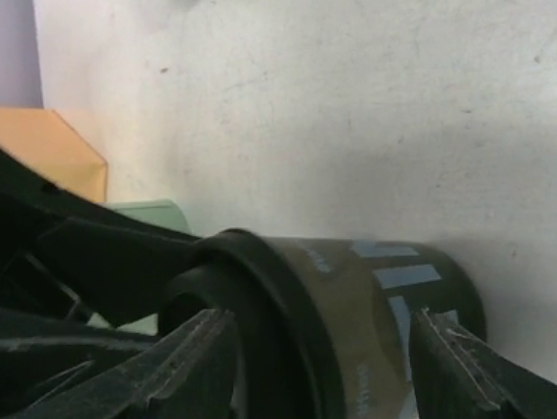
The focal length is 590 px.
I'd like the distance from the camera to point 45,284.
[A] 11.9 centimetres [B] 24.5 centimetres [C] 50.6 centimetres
[B] 24.5 centimetres
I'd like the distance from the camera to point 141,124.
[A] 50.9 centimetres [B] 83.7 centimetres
[A] 50.9 centimetres
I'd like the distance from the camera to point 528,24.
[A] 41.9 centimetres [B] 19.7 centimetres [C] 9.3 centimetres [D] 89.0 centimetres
[B] 19.7 centimetres
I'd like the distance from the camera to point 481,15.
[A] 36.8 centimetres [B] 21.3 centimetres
[B] 21.3 centimetres
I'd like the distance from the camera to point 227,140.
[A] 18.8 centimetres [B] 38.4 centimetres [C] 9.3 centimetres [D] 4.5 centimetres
[B] 38.4 centimetres
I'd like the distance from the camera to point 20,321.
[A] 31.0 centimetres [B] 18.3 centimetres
[B] 18.3 centimetres
